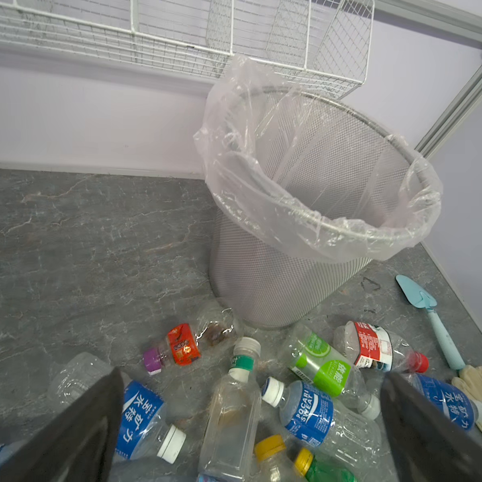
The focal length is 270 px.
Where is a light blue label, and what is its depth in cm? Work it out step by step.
Pixel: (310, 424)
Edge pixels: (296, 409), (332, 424)
Size in pixels = √((332 − 296)² + (424 − 409)²) = 39 px
Real size ≈ 5.0 cm
Distance = focal length × real size ÷ size in pixels = 270 × 5.0 ÷ 39 = 34.6 cm
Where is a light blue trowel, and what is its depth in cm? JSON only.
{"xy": [420, 298], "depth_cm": 58.0}
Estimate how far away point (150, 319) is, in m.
0.43
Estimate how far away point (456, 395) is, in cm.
43.5
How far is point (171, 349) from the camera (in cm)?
40.2
